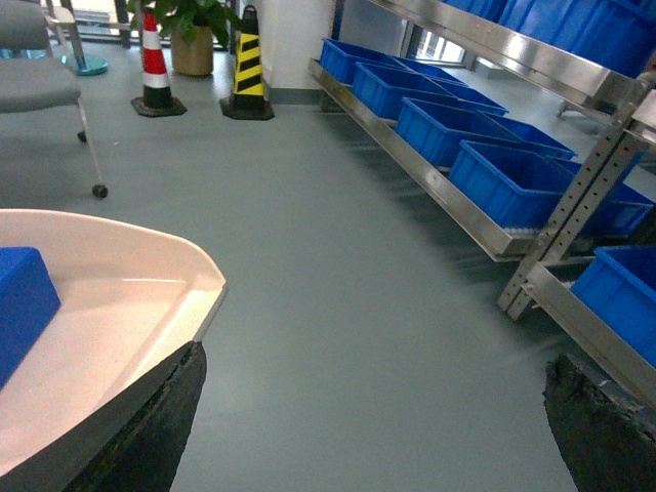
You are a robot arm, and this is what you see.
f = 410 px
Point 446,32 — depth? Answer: Maybe 1.57m.
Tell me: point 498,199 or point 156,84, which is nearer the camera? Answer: Point 498,199 is in front.
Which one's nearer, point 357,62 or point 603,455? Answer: Point 603,455 is in front.
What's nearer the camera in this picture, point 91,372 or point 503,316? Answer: Point 91,372 is closer.
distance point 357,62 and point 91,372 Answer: Around 2.39m.
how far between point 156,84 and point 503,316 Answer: My estimate is 2.29m.
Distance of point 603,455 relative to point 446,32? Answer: Looks like 1.78m.
